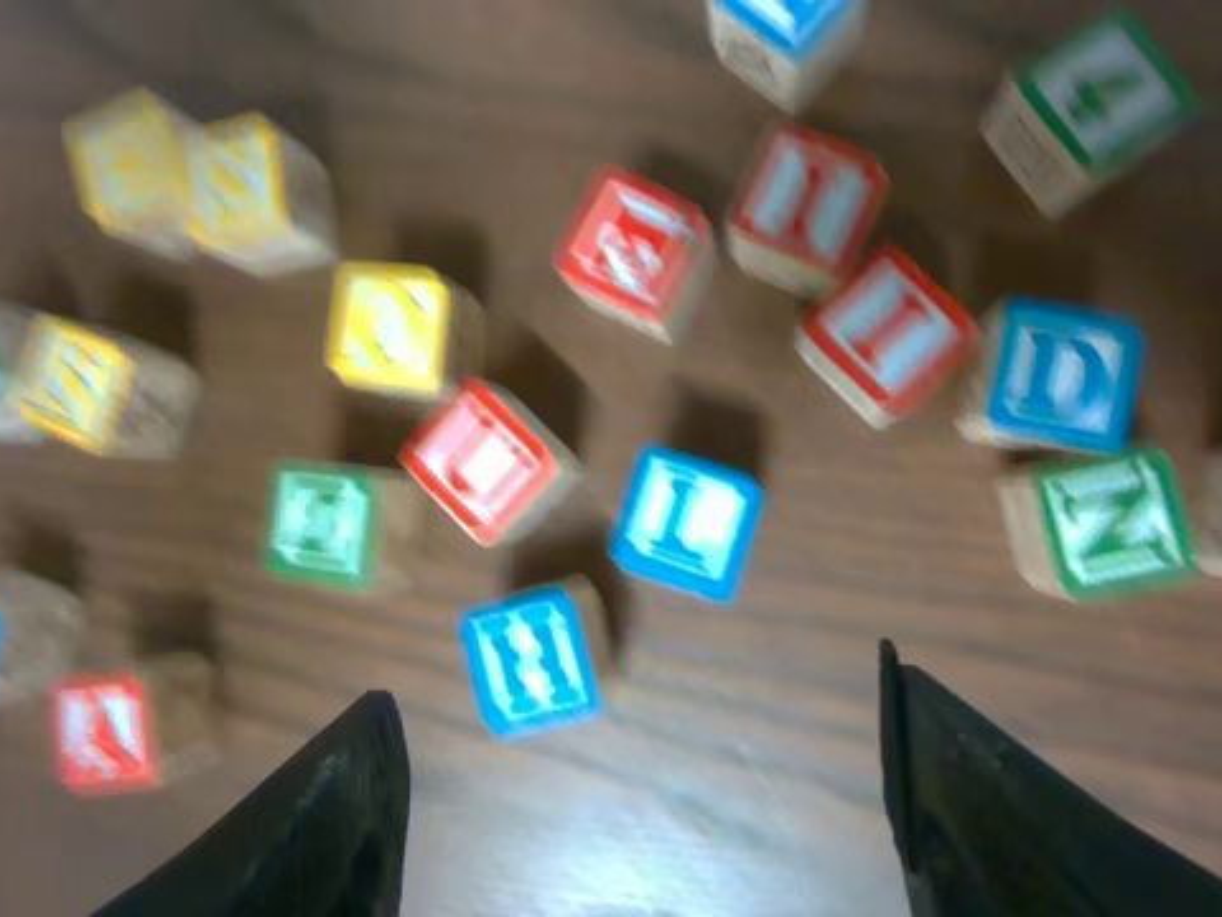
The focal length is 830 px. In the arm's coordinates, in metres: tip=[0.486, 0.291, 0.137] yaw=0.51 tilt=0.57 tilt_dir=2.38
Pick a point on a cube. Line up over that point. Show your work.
Cube: at (691, 510)
Going straight down, the gripper lands at: (719, 638)
Error right in the picture ~ -0.004 m
Error up in the picture ~ 0.034 m
Picture right, in the arm's axes = (cos(yaw), sin(yaw)) = (cos(0.51), sin(0.51)) = (0.873, 0.488)
Picture up, in the arm's axes = (-sin(yaw), cos(yaw)) = (-0.488, 0.873)
Move = error right * picture right + error up * picture up = -0.004 * (0.873, 0.488) + 0.034 * (-0.488, 0.873) = (-0.020, 0.028) m
Goal = tip + move = (0.486, 0.291) + (-0.020, 0.028) = (0.466, 0.319) m
Distance to move = sqrt((-0.020)**2 + 0.028**2) = 0.034 m
Lined up before moving (within 0.02 m)? 0.034 >= 0.02, so no
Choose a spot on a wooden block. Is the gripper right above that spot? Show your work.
Wooden block: at (635, 258)
Going straight down, the gripper lands at: (719, 638)
Error right in the picture ~ -0.017 m
Error up in the picture ~ 0.098 m
Picture right, in the arm's axes = (cos(yaw), sin(yaw)) = (cos(0.51), sin(0.51)) = (0.873, 0.488)
Picture up, in the arm's axes = (-sin(yaw), cos(yaw)) = (-0.488, 0.873)
Move = error right * picture right + error up * picture up = -0.017 * (0.873, 0.488) + 0.098 * (-0.488, 0.873) = (-0.063, 0.077) m
Goal = tip + move = (0.486, 0.291) + (-0.063, 0.077) = (0.423, 0.368) m
Distance to move = sqrt((-0.063)**2 + 0.077**2) = 0.099 m
Lined up (within 0.02 m)? 0.099 >= 0.02, so no
